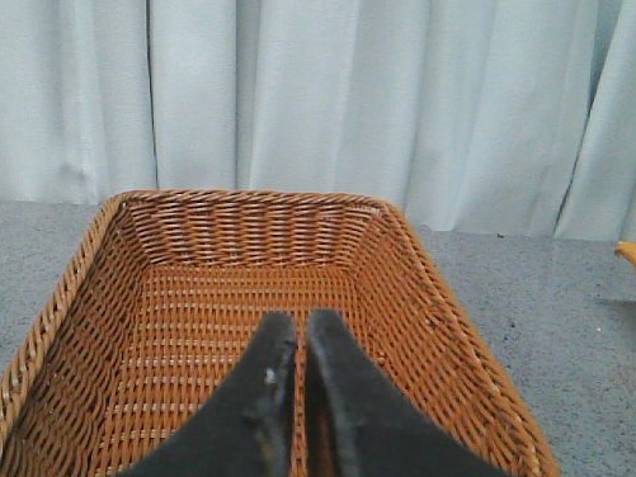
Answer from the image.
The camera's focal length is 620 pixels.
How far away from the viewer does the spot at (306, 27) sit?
Roughly 58.1 centimeters

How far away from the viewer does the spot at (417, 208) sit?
Roughly 68.6 centimeters

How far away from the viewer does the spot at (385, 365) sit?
Roughly 41.4 centimeters

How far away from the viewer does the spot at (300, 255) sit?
Roughly 53.7 centimeters

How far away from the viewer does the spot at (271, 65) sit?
Roughly 59.6 centimeters

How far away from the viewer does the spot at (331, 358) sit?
Roughly 9.1 centimeters

